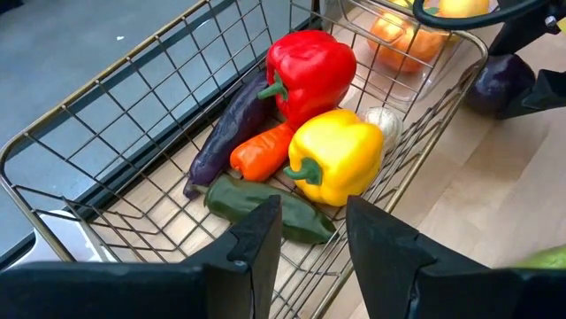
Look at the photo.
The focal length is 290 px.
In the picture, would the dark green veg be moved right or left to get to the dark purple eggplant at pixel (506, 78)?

right

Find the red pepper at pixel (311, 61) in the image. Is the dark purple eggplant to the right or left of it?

right

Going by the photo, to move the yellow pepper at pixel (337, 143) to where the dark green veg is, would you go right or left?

left

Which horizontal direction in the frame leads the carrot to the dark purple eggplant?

right

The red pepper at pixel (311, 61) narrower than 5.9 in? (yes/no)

yes

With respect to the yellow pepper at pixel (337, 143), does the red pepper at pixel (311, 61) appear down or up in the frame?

up

